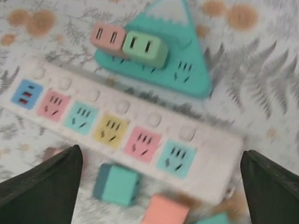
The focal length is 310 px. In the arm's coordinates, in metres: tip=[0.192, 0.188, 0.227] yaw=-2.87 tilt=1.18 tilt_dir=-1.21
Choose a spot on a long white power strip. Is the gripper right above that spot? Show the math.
Long white power strip: pixel (119, 129)
Spot straight below the gripper: (201, 186)
Error right in the image ≈ -0.093 m
Error up in the image ≈ 0.065 m
Image right, in the arm's axes = (cos(yaw), sin(yaw)) = (cos(-2.87), sin(-2.87)) = (-0.963, -0.268)
Image up, in the arm's axes = (-sin(yaw), cos(yaw)) = (0.268, -0.963)
Move = error right × image right + error up × image up = -0.093 × (-0.963, -0.268) + 0.065 × (0.268, -0.963) = (0.107, -0.038) m
Goal = tip + move = (0.192, 0.188) + (0.107, -0.038) = (0.299, 0.150) m
Length of the move = √(0.107² + (-0.038)²) = 0.114 m
Lined up (within 0.02 m)? 0.114 ≥ 0.02, so no
